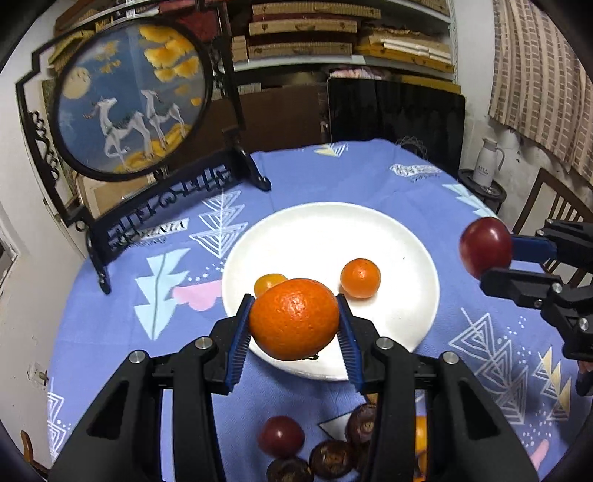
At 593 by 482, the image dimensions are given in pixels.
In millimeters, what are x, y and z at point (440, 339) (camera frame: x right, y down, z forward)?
(169, 109, 204)

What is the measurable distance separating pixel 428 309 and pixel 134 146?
1.603 feet

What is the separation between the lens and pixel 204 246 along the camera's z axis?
352 mm

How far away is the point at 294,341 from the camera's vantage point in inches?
3.43

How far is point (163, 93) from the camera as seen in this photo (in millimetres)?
279

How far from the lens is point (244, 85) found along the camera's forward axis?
3.031 feet

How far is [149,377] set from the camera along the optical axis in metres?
0.057

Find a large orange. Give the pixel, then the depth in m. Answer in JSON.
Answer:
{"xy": [294, 319], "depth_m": 0.089}

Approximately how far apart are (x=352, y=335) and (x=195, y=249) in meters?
0.321

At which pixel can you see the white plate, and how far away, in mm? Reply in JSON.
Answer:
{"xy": [326, 230], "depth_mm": 336}

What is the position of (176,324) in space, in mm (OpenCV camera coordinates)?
(-148, 103, 248)

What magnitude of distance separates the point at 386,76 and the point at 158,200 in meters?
1.367

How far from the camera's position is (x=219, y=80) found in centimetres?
34.1

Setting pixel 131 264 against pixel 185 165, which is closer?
pixel 131 264

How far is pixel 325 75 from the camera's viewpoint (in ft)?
3.180

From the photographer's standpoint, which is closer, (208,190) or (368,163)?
(208,190)

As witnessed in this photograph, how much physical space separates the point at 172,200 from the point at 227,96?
0.773 feet

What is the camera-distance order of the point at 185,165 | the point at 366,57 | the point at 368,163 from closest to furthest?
the point at 185,165 < the point at 368,163 < the point at 366,57

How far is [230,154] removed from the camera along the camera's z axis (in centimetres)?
44.3
